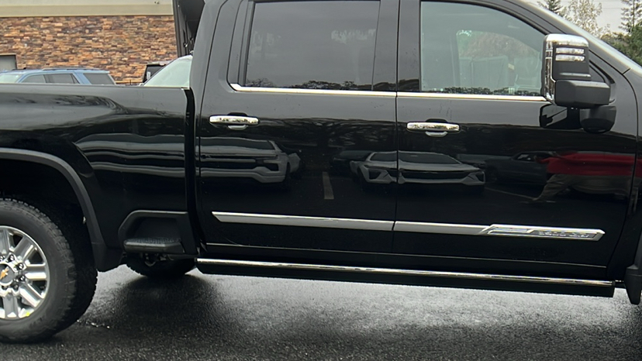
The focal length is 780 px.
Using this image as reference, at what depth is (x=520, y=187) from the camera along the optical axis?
391cm

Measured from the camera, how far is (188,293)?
5822 millimetres

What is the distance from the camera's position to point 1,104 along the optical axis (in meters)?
4.60

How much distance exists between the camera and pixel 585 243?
12.8 ft

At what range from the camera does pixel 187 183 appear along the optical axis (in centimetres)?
440

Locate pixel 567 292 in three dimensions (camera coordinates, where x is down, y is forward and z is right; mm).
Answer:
(582, 3929, 1286)

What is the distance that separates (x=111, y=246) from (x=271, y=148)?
1.15m

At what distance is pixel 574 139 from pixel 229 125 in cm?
182

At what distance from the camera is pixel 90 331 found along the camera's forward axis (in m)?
4.99

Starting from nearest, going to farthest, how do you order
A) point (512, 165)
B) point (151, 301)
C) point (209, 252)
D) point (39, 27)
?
point (512, 165)
point (209, 252)
point (151, 301)
point (39, 27)

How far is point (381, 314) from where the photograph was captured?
5231mm

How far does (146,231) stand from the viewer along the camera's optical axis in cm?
458

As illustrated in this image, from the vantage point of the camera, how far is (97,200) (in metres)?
4.53

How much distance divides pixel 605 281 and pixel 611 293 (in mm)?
72

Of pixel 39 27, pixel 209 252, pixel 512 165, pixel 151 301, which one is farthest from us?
pixel 39 27

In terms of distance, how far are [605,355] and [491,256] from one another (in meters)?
0.95

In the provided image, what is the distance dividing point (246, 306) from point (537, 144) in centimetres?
252

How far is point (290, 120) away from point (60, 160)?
1.34m

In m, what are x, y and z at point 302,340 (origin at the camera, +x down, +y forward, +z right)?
(0.97, 4.68, -0.11)

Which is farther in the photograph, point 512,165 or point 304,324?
point 304,324

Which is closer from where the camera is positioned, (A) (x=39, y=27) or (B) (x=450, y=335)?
(B) (x=450, y=335)

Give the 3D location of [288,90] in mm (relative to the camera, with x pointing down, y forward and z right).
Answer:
(-483, 4288, -167)
